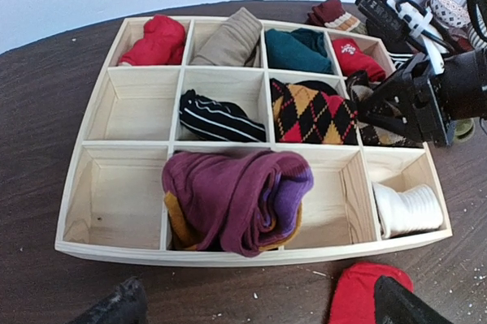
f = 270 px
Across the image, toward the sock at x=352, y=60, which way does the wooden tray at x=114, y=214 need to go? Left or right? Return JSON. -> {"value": "right"}
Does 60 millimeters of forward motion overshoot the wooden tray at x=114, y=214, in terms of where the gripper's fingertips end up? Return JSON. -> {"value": false}
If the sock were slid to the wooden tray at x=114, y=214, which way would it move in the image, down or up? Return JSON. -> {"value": "down"}
